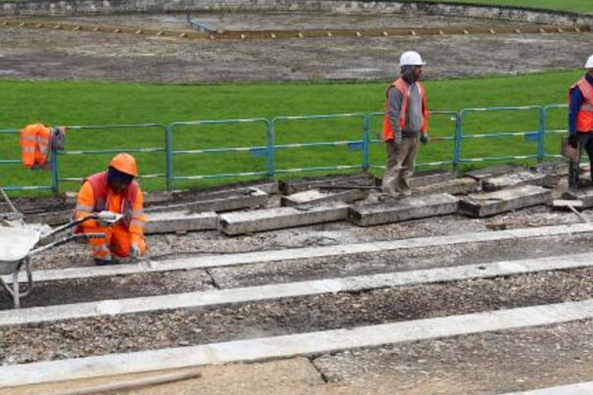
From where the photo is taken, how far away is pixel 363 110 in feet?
63.5

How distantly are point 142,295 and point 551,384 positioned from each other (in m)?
3.85

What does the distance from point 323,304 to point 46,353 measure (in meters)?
2.64

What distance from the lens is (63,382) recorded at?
6.44m

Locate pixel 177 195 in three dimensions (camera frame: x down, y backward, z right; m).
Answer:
(-0.03, -12.42, -1.73)

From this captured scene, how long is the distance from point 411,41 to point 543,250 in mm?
26534

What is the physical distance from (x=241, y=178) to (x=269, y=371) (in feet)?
22.0

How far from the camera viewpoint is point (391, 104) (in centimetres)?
1143

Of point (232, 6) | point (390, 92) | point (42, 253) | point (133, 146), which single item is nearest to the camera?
point (42, 253)

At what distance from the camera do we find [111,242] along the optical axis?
9.20 metres

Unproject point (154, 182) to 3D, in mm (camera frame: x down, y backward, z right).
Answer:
(-227, -13279, -2220)

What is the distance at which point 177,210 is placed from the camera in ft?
37.2

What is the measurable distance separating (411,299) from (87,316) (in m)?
3.07

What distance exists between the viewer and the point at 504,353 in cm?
721

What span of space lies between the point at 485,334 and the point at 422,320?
558 mm

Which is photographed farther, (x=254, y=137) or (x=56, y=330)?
(x=254, y=137)

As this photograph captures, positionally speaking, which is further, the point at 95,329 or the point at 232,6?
the point at 232,6

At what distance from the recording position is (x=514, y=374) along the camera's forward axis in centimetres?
680

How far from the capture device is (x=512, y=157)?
14941 millimetres

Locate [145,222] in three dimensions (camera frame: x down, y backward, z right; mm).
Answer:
(310, -10284, -1825)

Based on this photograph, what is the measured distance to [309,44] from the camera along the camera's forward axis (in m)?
34.2

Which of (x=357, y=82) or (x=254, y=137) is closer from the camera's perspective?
(x=254, y=137)

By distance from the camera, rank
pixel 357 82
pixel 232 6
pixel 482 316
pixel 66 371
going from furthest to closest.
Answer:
pixel 232 6 → pixel 357 82 → pixel 482 316 → pixel 66 371
